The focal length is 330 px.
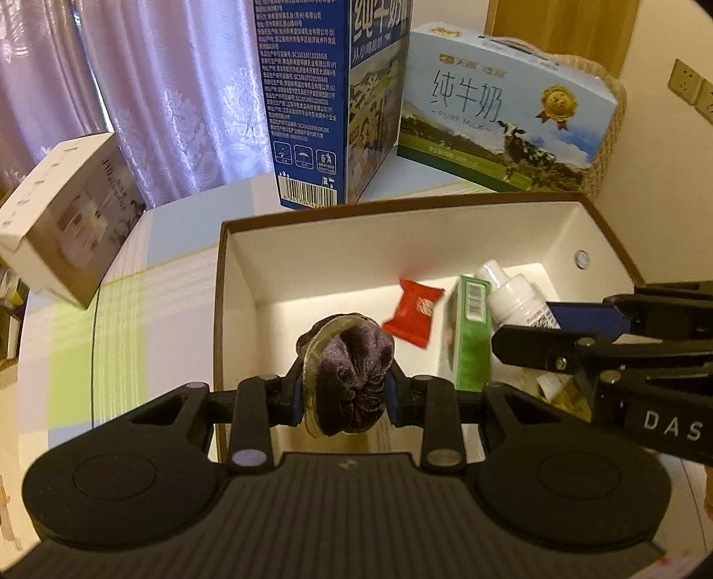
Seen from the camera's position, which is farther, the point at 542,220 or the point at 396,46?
the point at 396,46

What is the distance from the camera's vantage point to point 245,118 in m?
1.15

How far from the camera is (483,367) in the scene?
0.23 meters

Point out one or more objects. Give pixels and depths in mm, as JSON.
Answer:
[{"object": "scrunchie", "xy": [345, 379], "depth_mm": 122}, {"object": "storage box", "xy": [601, 222], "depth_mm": 251}]

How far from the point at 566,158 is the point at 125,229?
0.59m

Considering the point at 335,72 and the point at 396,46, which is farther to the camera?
the point at 396,46

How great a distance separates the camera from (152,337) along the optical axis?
300 millimetres

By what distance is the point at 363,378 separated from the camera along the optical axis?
124 mm

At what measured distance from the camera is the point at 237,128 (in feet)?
3.83

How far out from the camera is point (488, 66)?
31.2 centimetres

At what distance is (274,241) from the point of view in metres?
0.26

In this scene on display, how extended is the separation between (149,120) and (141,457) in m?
1.32

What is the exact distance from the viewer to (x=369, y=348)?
0.13 meters

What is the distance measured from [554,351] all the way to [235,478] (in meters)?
0.12

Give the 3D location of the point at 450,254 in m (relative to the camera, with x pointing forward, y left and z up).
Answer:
(0.312, -0.099, 0.028)

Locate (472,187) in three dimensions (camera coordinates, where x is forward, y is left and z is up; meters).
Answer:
(0.445, -0.180, 0.138)

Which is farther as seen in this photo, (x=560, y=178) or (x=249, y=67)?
(x=249, y=67)

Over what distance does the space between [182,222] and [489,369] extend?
0.39m
